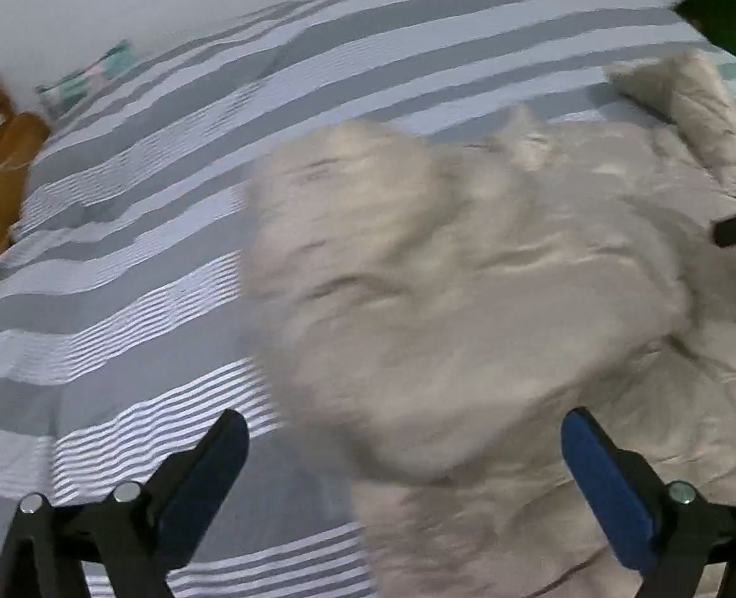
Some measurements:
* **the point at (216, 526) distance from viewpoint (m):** 0.247
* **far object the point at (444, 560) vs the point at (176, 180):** point at (176, 180)
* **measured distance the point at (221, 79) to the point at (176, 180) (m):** 0.271
